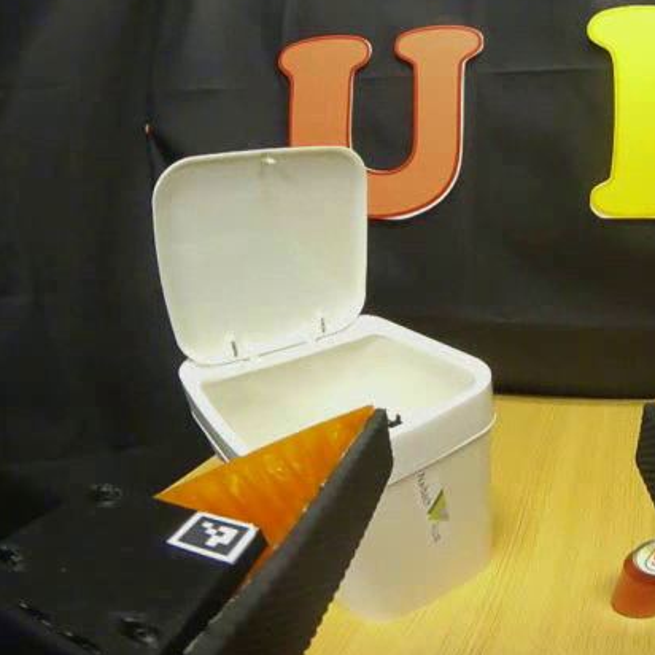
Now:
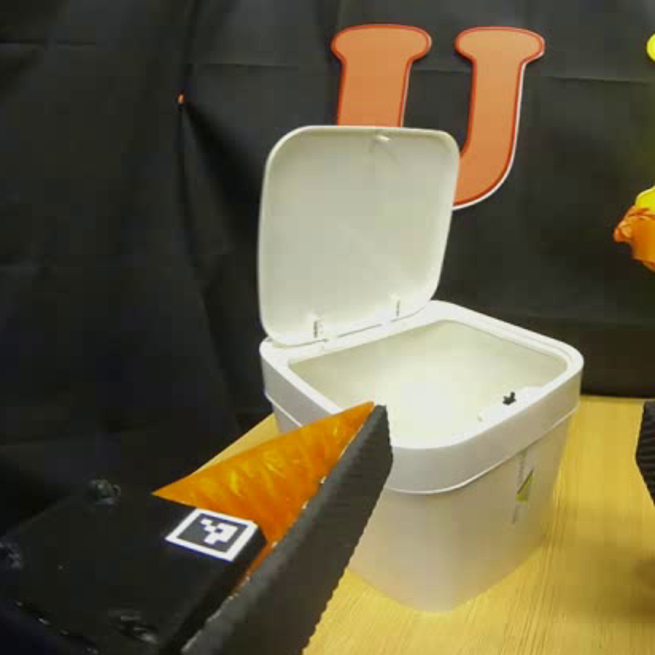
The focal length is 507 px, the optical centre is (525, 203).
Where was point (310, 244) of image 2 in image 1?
[216, 269]
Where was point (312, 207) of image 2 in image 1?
[210, 233]
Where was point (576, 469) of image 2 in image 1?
[547, 478]
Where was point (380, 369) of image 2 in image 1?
[318, 384]
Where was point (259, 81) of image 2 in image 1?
[215, 105]
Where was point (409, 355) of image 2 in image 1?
[348, 369]
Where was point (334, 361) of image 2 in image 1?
[261, 379]
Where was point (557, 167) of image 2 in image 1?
[507, 166]
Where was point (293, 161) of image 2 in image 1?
[181, 191]
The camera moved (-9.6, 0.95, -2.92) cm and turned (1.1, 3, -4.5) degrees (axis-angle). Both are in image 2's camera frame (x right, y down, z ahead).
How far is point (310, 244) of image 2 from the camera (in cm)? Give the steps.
In image 1: (216, 269)
Lens distortion: too large to triangulate
Depth by eye ≈ 34.0 cm
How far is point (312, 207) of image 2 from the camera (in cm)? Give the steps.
In image 1: (210, 233)
Lens distortion: too large to triangulate
Depth by eye ≈ 33.3 cm
